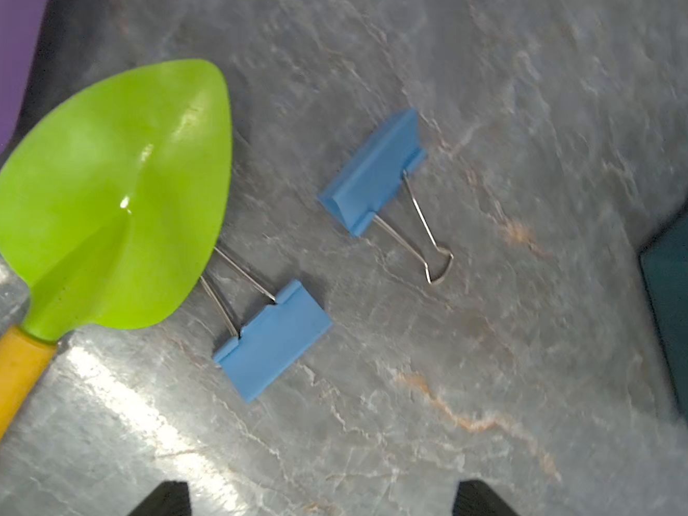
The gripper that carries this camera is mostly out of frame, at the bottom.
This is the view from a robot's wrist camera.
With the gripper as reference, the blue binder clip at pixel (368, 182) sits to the right.
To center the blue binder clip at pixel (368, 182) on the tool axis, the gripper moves 23 millimetres right and 62 millimetres up.
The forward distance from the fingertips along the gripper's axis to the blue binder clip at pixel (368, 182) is 96 millimetres.
